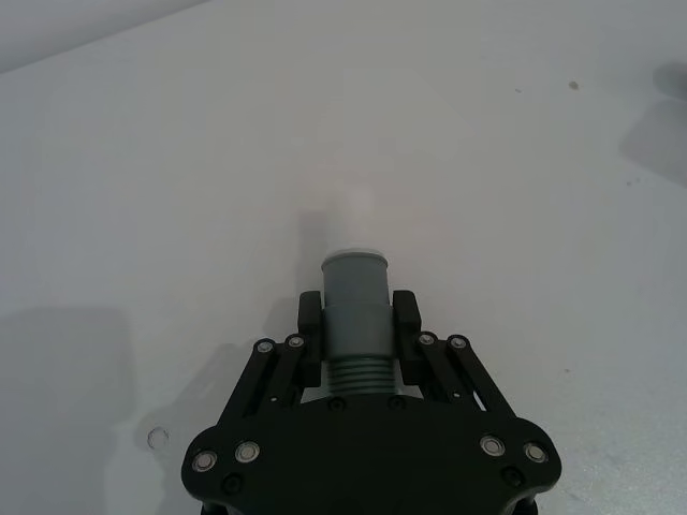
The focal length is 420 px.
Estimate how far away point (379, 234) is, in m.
0.200
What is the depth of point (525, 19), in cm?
25.9
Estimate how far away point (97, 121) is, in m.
0.252
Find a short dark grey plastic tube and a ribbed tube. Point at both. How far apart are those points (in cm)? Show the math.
Short dark grey plastic tube: at (359, 324), depth ≈ 15.3 cm
Ribbed tube: at (354, 376), depth ≈ 14.7 cm
Offset across the image ≈ 1.7 cm
Depth offset = 15.3 - 14.7 = 0.6 cm
Total distance = sqrt(offset across the image^2 + depth offset^2) = sqrt(1.7^2 + 0.6^2) = 1.8 cm
